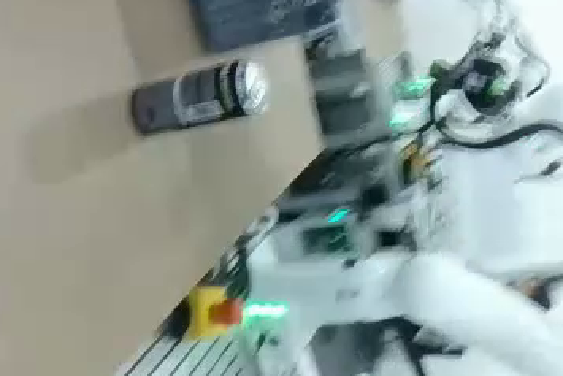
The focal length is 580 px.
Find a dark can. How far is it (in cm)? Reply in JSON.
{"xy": [232, 91], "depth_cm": 52.4}
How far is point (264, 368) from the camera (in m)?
1.047
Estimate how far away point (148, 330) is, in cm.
57.2
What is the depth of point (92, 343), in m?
0.492
